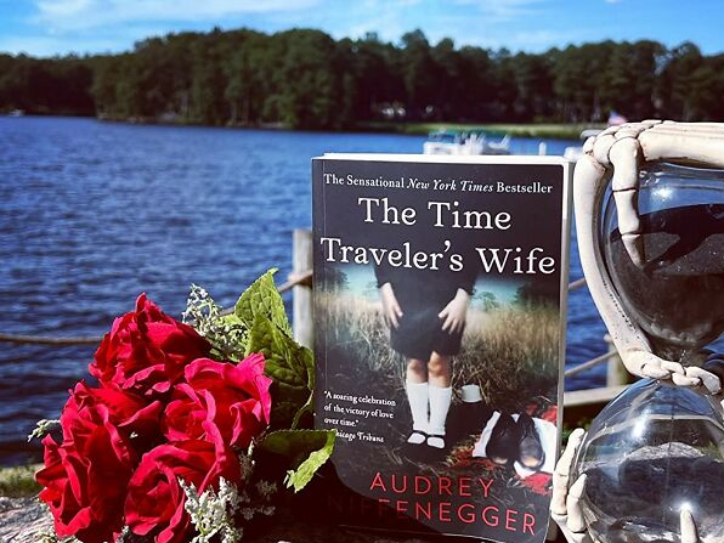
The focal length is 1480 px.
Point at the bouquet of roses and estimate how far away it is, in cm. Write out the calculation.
Pixel: (185, 425)
Endpoints: (54, 522), (297, 343)
Apparent size = √((297 − 54)² + (522 − 343)²) = 302 px
True size ≈ 16.6 cm
Distance = focal length × true size / apparent size = 1480 × 16.6 / 302 = 81.4 cm
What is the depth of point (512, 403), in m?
0.818
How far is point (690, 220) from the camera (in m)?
0.716
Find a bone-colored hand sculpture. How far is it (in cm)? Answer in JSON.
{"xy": [639, 355], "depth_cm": 77.0}
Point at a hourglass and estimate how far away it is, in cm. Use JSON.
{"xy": [661, 326], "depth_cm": 75.2}
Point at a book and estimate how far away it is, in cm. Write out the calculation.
Pixel: (441, 337)
Endpoints: (430, 158), (452, 533)
Apparent size = √((452 − 430)² + (533 − 158)²) = 376 px
True size ≈ 20.8 cm
Distance = focal length × true size / apparent size = 1480 × 20.8 / 376 = 81.9 cm
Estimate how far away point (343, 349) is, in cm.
84.1
